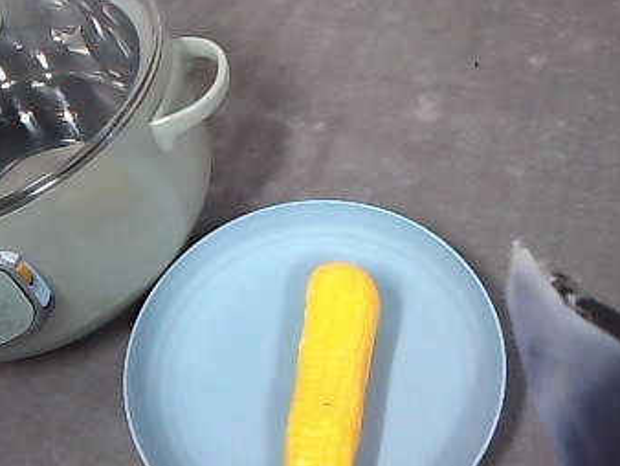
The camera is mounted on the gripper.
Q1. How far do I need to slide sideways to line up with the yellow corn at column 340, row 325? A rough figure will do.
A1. Right 56 mm.

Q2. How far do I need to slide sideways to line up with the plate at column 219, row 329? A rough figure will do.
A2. Left 6 mm.

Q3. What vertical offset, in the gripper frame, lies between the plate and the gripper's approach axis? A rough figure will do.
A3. Down 209 mm.

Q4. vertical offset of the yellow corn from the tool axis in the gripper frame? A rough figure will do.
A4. Down 176 mm.

